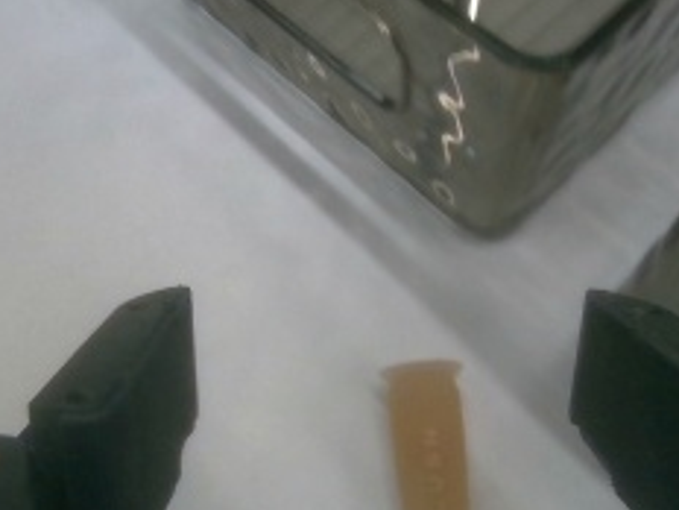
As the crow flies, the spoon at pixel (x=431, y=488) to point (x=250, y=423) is 0.05 m.
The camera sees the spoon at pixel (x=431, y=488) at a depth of 0.15 m.
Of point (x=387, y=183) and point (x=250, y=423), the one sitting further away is point (x=387, y=183).
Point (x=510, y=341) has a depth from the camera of 0.17 m.
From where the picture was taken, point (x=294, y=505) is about 0.16 m away.
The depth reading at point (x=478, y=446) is 0.16 m.
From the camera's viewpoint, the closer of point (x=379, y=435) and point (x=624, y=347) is point (x=624, y=347).
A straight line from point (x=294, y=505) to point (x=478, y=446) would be 0.05 m long.
